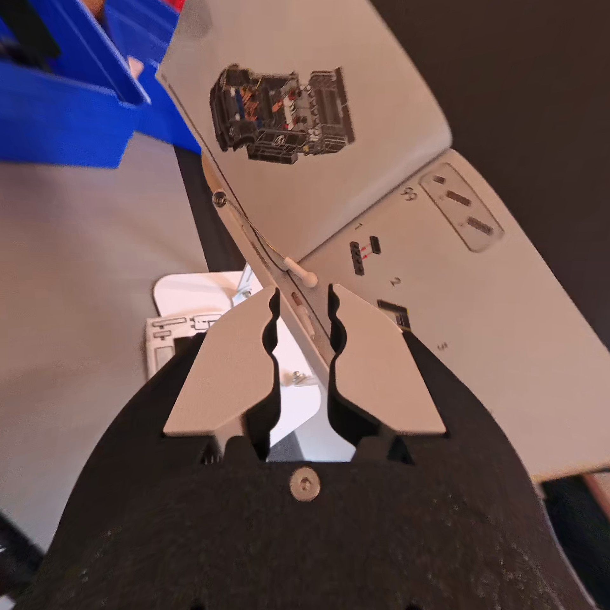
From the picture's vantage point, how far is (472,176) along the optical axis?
5.22 inches

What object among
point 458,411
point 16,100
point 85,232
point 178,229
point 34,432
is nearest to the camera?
point 458,411

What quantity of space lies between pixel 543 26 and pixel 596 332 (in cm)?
15.3

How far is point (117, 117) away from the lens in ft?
0.877

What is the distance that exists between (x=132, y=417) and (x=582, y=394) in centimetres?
20.1

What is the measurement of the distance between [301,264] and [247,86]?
0.382 ft

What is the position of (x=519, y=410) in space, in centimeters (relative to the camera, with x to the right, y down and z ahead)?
(12.1, 6.0, 14.5)

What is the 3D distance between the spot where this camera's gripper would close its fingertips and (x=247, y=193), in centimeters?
8.5

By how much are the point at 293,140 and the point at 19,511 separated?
0.293 metres

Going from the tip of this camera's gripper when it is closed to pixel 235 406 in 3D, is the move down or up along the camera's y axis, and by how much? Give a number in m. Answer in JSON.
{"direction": "down", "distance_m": 0.035}

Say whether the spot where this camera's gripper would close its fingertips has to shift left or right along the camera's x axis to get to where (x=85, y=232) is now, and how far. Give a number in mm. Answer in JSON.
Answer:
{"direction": "left", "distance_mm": 231}

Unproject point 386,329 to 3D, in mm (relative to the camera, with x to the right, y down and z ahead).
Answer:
(31, 9, 96)

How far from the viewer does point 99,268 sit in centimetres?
26.3

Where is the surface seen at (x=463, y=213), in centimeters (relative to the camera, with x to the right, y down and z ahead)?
(8.4, -4.9, 13.6)

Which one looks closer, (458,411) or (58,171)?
(458,411)

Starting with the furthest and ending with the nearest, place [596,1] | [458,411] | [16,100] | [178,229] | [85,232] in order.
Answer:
[178,229]
[85,232]
[16,100]
[596,1]
[458,411]

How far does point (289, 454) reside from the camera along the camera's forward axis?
298 millimetres

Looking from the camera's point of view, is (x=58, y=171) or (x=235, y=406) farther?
(x=58, y=171)

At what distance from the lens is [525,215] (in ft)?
0.439

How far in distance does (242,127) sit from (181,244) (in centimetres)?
21.5

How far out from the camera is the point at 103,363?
22.9 cm

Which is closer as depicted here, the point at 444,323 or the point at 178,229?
the point at 444,323

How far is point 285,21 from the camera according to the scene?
14.6 centimetres

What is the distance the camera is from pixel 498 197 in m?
0.130

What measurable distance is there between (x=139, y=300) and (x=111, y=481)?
0.263 m

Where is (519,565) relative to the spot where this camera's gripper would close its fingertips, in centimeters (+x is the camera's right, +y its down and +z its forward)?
(3.4, 4.9, -10.4)

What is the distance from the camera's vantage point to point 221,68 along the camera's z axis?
0.548 ft
